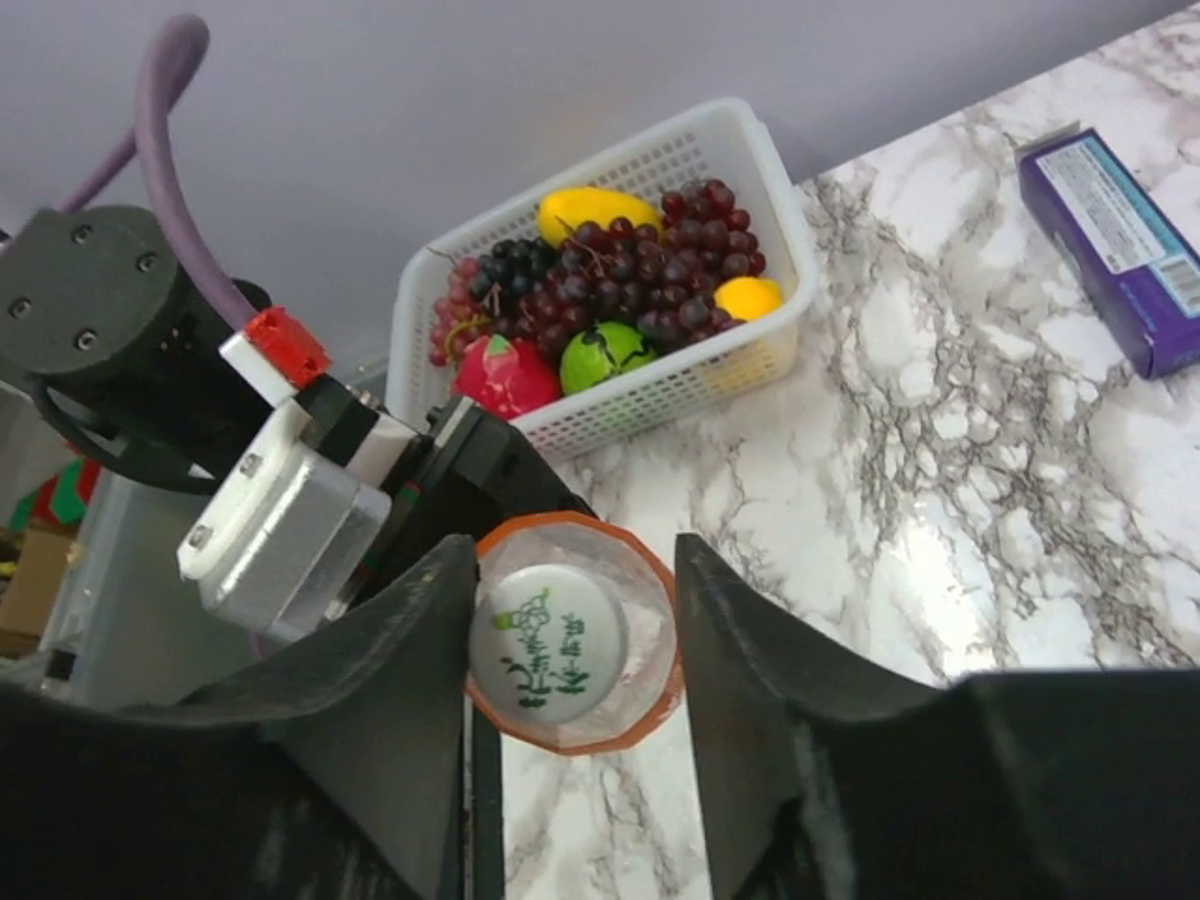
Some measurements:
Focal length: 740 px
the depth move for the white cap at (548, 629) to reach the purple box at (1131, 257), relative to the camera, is farther
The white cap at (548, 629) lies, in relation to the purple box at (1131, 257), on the left side of it in the image.
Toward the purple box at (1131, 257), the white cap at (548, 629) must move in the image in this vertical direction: up.
